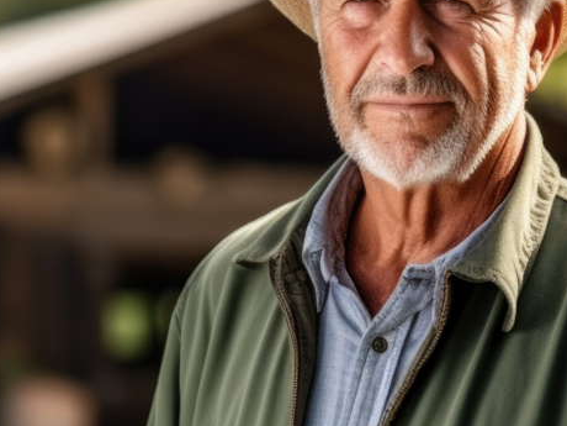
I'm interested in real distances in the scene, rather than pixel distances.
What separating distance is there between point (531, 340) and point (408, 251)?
0.97 feet

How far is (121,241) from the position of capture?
1335 centimetres

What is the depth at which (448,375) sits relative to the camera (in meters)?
2.42

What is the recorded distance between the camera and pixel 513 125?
2.61 metres

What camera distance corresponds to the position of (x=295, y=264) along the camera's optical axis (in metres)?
2.66

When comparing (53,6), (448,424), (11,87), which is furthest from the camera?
(53,6)

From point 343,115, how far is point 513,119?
23cm

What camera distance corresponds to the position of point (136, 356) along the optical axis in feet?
63.7

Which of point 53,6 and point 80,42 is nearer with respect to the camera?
point 80,42

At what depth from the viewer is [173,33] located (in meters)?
13.0

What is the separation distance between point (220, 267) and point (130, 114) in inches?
460

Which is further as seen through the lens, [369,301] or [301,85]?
[301,85]

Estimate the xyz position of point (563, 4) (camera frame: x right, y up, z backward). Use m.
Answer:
(0.40, 0.30, -2.73)

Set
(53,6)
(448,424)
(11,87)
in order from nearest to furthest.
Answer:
1. (448,424)
2. (11,87)
3. (53,6)

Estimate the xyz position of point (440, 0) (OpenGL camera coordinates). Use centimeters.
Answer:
(21, 28, -255)

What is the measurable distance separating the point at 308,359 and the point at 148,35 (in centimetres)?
1053

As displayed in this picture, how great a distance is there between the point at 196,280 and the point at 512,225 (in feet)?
1.93

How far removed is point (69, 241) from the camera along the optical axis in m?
13.3

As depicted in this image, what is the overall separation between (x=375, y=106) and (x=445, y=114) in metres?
0.10

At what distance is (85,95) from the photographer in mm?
13138

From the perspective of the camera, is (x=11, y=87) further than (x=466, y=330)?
Yes

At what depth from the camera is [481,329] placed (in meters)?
2.43

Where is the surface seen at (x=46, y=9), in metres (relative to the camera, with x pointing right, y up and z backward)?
(-6.72, 5.76, -54.18)
